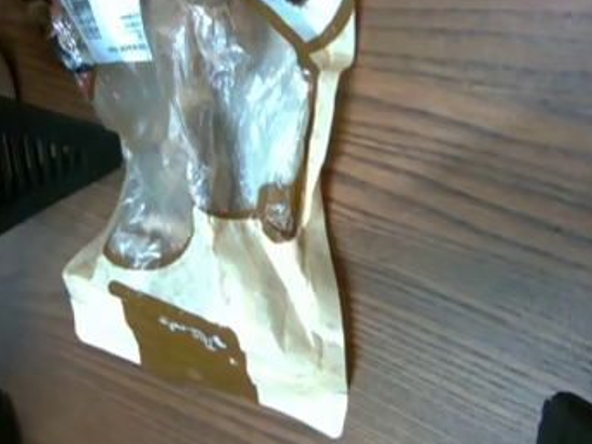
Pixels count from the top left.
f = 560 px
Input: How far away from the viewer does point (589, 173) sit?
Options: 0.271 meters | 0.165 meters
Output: 0.165 meters
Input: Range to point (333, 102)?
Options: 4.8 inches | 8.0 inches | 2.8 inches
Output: 8.0 inches
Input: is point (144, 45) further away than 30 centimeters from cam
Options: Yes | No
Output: No
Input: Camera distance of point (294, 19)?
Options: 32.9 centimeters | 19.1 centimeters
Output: 19.1 centimeters
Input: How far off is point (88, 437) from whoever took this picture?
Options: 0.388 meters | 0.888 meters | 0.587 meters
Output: 0.388 meters
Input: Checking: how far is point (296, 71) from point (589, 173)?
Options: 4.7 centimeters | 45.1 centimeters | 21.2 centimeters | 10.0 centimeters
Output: 10.0 centimeters
